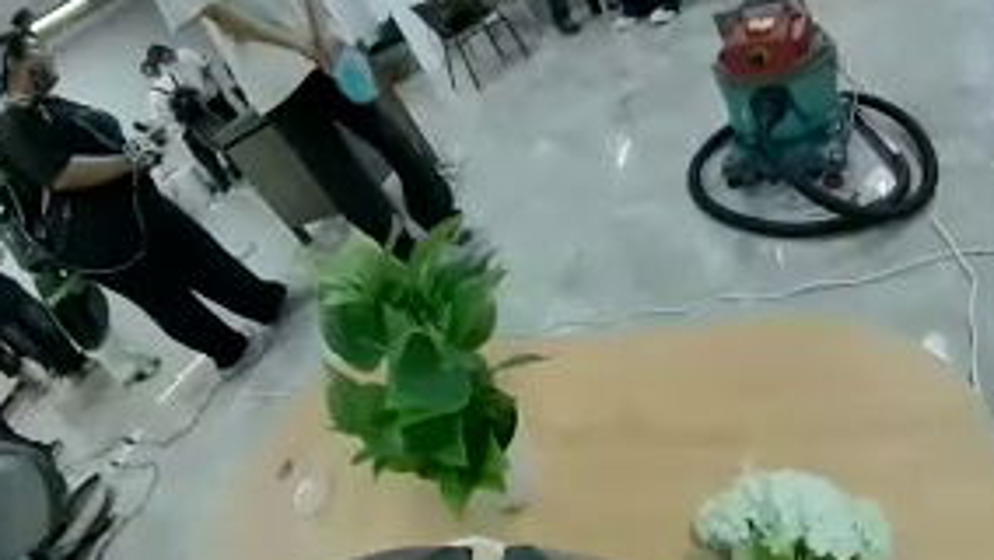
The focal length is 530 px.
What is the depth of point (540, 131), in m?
2.36
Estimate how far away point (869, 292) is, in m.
0.96
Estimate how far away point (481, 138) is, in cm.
267.8
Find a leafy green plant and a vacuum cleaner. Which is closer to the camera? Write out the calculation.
Leafy green plant: pixel (421, 432), depth ~ 39.8 cm
Vacuum cleaner: pixel (792, 120), depth ~ 117.1 cm
Depths: 39.8 < 117.1
Closer to the camera: leafy green plant
